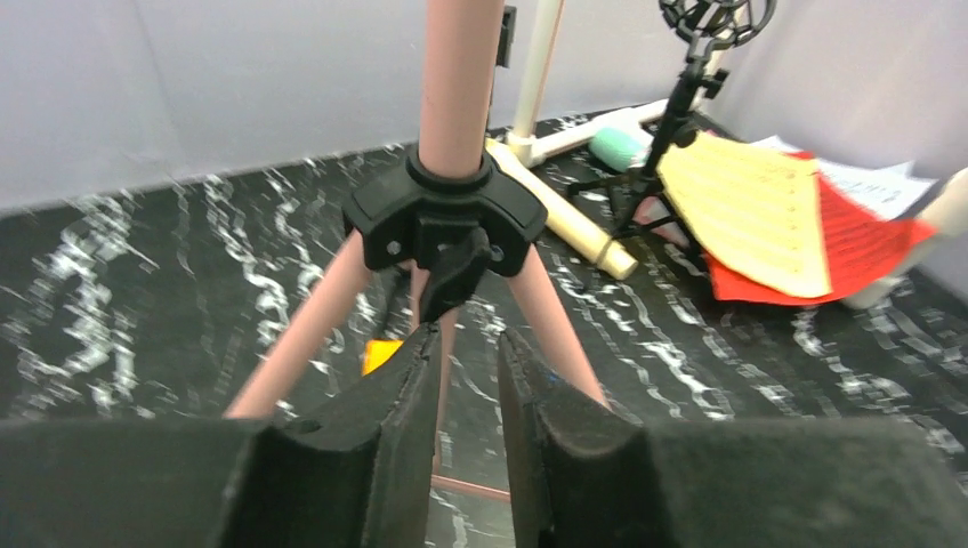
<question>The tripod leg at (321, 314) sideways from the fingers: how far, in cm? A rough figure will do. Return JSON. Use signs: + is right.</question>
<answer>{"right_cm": -5}</answer>
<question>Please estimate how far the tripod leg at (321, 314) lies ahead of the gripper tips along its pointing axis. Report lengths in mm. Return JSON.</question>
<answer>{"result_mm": 14}</answer>
